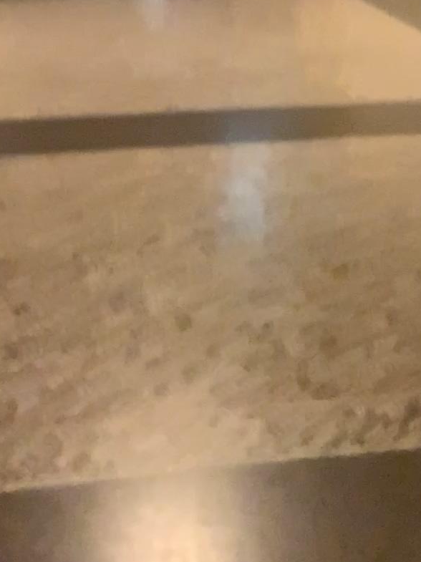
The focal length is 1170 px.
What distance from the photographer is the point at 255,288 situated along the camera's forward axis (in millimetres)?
2476

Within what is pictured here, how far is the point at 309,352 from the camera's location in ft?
7.11

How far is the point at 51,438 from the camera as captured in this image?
1.91 metres

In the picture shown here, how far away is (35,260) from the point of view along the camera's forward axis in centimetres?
269

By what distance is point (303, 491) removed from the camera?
67.4 inches

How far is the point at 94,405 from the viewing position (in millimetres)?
2011

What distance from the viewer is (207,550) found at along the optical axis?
5.20ft

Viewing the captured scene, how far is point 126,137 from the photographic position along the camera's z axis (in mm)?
3701

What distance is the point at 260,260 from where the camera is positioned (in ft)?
8.60
